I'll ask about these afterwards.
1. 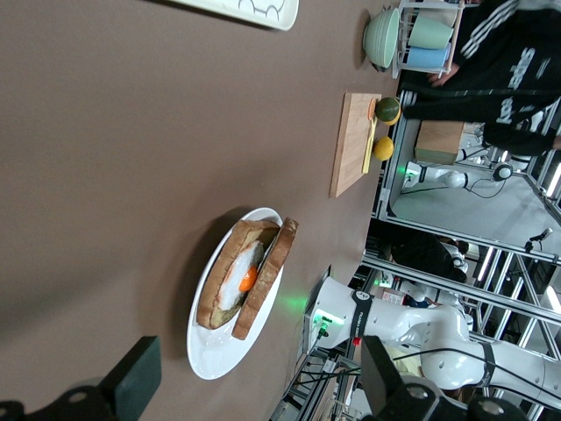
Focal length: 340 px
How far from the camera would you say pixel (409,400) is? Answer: 99 millimeters
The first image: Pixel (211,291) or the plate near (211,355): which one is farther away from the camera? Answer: The plate near (211,355)
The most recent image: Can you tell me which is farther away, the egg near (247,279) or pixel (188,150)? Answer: The egg near (247,279)
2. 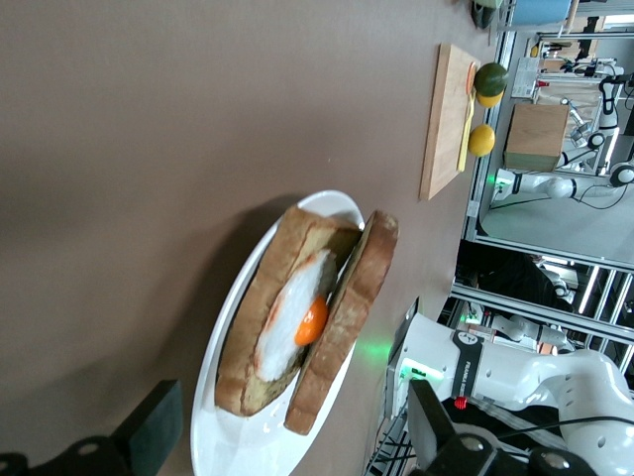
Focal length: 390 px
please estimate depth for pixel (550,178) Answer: 2343 millimeters
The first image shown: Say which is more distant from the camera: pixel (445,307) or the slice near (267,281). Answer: Pixel (445,307)
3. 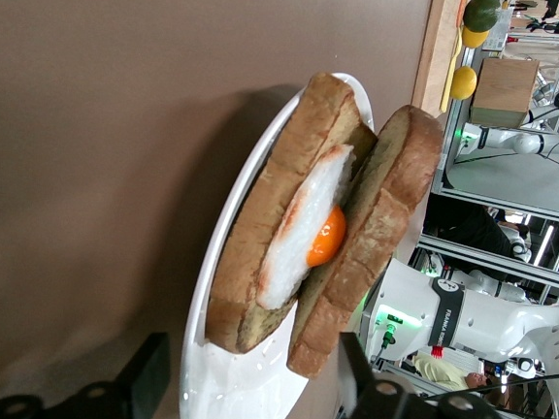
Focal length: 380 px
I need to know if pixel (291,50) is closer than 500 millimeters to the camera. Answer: Yes
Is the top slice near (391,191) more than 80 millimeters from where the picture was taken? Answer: Yes
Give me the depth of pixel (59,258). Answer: 114 millimeters
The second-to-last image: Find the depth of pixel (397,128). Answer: 470 millimeters
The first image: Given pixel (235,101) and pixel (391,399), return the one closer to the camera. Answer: Pixel (391,399)
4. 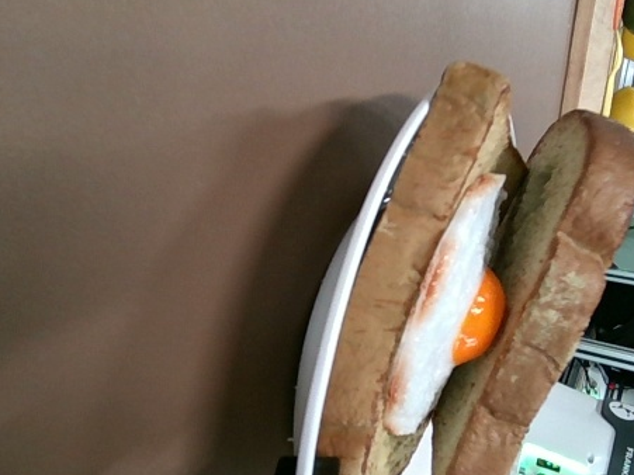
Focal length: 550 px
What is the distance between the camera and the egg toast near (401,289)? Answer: 134 millimeters
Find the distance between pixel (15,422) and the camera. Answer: 96 millimeters
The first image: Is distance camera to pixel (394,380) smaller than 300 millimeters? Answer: Yes
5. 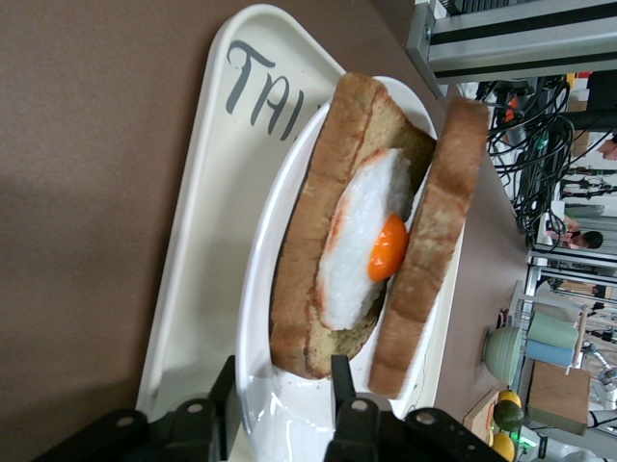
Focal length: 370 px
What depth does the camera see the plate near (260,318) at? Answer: 138 millimeters
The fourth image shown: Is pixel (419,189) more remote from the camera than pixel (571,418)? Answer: No
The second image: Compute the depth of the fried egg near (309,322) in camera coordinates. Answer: 229 millimeters
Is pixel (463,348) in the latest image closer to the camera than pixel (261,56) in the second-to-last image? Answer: No
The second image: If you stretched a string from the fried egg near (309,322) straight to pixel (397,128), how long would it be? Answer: 322 millimeters
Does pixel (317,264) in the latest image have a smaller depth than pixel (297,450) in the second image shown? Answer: Yes
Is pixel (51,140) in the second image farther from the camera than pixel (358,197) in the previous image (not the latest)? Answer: No
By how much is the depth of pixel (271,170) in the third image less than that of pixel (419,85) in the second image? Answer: 367 millimeters
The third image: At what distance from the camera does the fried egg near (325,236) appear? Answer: 173 millimeters
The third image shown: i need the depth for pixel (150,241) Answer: 147 millimeters
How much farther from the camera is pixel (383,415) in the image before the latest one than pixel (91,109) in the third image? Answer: 32 millimeters
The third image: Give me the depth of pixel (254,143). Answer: 198 millimeters
